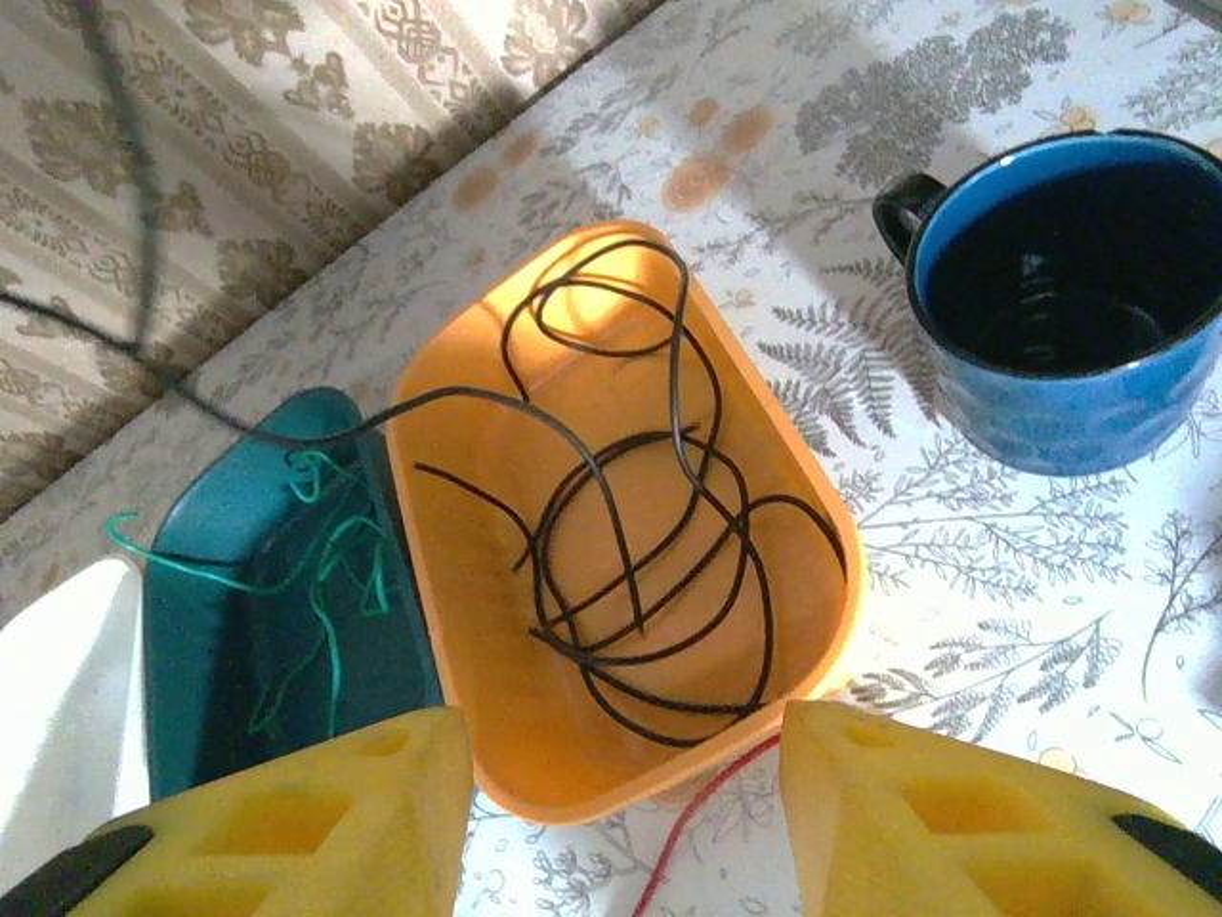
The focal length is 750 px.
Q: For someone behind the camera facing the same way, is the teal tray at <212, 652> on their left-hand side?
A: Yes.
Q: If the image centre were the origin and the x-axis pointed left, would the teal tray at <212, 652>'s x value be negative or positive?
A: Positive.
